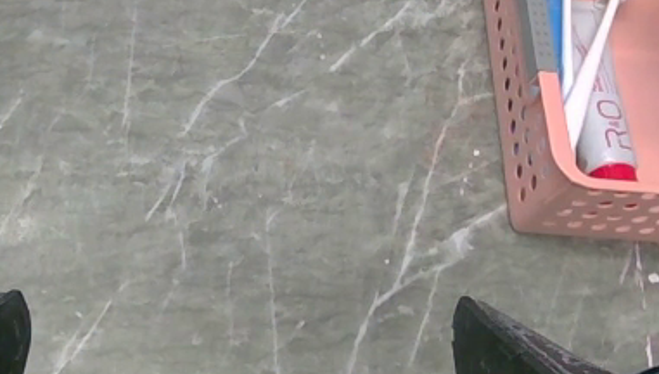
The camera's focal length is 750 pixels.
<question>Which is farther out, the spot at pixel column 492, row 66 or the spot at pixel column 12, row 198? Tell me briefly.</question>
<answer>That would be the spot at pixel column 492, row 66.</answer>
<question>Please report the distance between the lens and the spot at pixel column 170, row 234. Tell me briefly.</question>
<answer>I'd say 40.1 cm.</answer>
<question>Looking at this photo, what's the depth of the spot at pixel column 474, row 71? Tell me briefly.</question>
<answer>49.4 cm, roughly.</answer>
